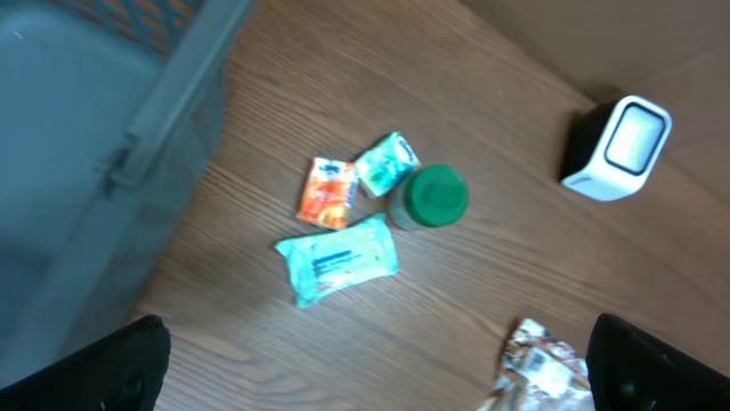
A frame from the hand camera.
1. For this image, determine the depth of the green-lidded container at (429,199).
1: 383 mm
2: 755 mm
1
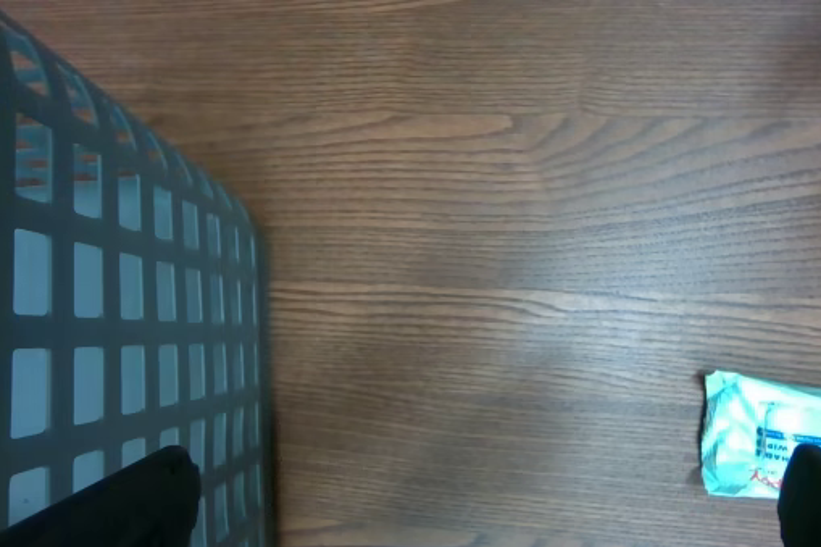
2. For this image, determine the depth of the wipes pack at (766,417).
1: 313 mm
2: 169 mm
1
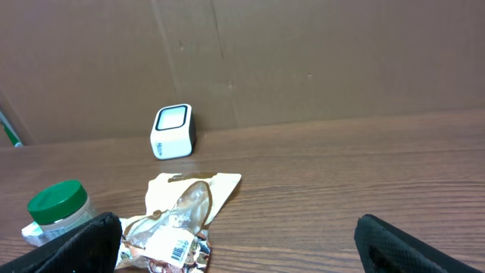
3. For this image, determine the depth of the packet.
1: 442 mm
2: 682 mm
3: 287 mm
3
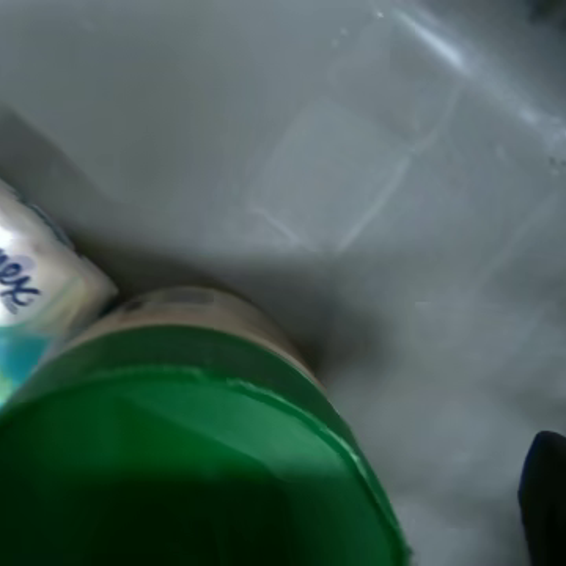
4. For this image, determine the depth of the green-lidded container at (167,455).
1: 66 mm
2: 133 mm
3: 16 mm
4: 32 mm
1
